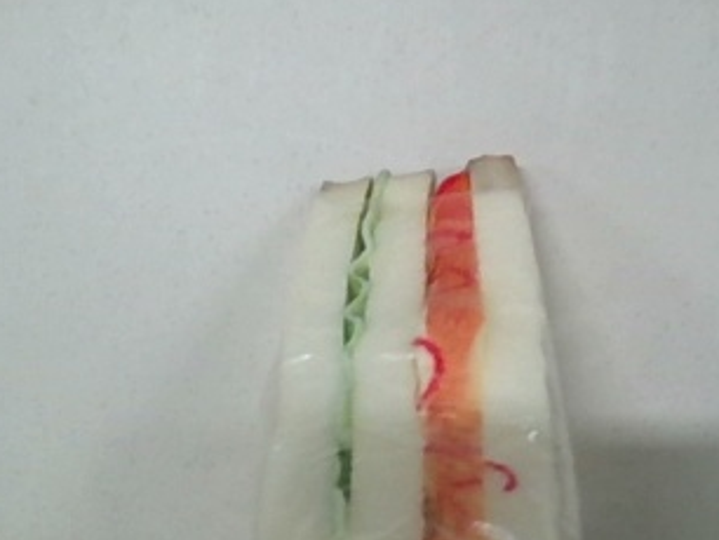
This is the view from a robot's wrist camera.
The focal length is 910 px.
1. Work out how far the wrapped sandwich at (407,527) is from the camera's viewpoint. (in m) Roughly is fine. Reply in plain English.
Measured from the camera, the wrapped sandwich at (407,527) is 0.14 m away.
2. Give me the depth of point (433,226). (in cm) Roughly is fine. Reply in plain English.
The camera is separated from point (433,226) by 19 cm.
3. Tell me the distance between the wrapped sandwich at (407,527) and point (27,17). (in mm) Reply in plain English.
Taking depth into account, the wrapped sandwich at (407,527) and point (27,17) are 157 mm apart.
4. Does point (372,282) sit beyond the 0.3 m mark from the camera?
No
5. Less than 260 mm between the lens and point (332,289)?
Yes
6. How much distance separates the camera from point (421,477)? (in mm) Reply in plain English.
Point (421,477) appears at a camera distance of 145 mm.
